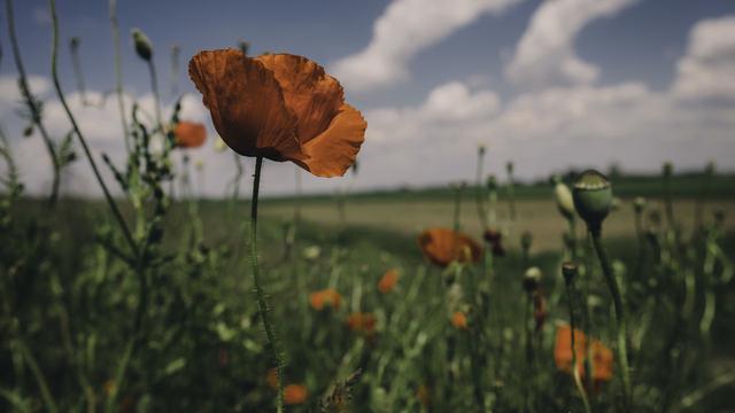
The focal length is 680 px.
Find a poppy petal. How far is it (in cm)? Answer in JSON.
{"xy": [245, 103], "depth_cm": 24.5}
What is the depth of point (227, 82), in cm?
24.6
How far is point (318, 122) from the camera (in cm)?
26.9
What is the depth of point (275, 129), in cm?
25.3
